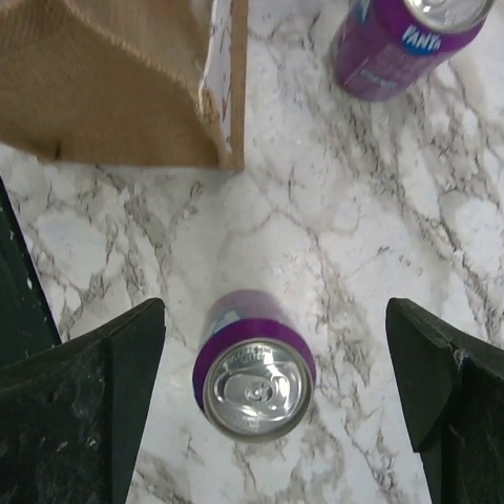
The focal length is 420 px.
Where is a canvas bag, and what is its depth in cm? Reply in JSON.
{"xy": [84, 81], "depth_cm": 17.2}
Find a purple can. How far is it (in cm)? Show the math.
Pixel: (254, 373)
Edges: (198, 353), (314, 382)
Size in the image = sqrt((314 - 198)^2 + (382 - 353)^2) = 120 px
Actual size ≈ 6.0 cm
Depth = focal length * actual size / size in the image = 420 * 6.0 / 120 = 21.0 cm
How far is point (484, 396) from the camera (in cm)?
7.7
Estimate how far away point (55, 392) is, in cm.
7.8
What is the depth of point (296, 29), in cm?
30.0
